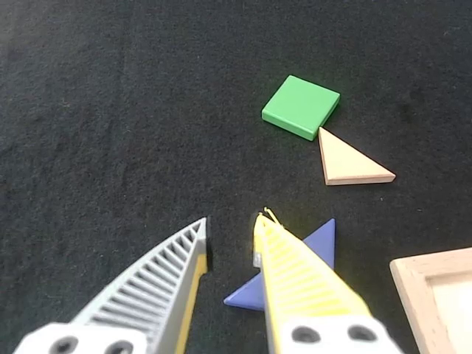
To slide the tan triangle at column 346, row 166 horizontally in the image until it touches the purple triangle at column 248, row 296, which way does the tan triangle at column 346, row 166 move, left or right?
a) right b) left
b)
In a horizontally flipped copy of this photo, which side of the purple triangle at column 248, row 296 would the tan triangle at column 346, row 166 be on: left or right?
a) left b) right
a)
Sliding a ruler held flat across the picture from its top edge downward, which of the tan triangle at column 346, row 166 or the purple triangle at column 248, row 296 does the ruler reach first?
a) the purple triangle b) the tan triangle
b)
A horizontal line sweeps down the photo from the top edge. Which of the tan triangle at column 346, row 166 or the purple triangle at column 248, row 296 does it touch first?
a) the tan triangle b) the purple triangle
a)
